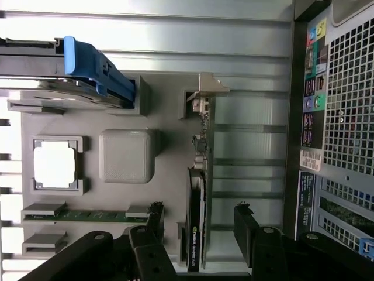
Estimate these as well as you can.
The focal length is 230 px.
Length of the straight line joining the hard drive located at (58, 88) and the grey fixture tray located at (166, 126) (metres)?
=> approximately 0.148m
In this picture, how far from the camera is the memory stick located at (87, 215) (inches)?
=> approximately 9.8in
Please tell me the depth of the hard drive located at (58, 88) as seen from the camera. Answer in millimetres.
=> approximately 119mm
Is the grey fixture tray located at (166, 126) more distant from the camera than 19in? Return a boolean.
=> false
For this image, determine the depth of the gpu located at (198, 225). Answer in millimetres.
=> approximately 191mm
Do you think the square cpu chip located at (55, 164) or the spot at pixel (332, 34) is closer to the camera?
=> the spot at pixel (332, 34)
